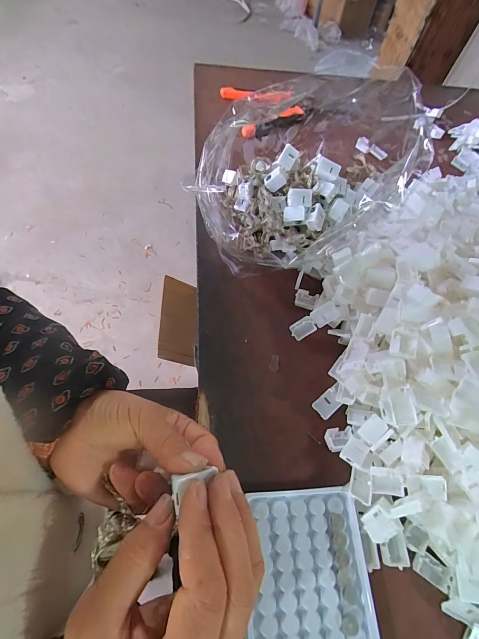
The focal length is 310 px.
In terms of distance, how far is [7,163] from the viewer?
1.411m

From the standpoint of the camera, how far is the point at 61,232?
1278 millimetres

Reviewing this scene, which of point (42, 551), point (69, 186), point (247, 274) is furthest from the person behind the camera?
point (69, 186)

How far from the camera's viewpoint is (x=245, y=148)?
0.449 m

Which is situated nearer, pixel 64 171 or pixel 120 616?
pixel 120 616

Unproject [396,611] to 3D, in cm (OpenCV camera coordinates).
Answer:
(12.8, 23.7, 24.8)

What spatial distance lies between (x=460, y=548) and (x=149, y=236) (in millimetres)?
1332

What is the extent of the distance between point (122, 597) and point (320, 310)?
0.913 ft

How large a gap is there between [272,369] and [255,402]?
1.58 inches

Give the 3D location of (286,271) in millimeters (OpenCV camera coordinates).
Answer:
(58, -59, 376)

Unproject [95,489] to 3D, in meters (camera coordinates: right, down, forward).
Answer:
(-0.096, 0.113, 0.203)

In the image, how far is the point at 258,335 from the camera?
1.134 ft

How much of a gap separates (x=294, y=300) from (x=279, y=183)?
15.3cm

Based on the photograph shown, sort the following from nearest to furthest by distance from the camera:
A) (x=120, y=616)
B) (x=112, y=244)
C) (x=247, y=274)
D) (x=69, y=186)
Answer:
(x=120, y=616)
(x=247, y=274)
(x=112, y=244)
(x=69, y=186)

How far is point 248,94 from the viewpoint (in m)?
0.566

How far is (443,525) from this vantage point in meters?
0.225

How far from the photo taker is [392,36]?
1.173m

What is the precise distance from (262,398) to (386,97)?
2.173ft

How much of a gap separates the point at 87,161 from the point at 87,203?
15.37 inches

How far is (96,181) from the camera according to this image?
1533 millimetres

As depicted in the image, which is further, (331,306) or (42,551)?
(331,306)

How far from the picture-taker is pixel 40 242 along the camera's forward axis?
4.112ft

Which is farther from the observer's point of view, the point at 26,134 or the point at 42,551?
the point at 26,134
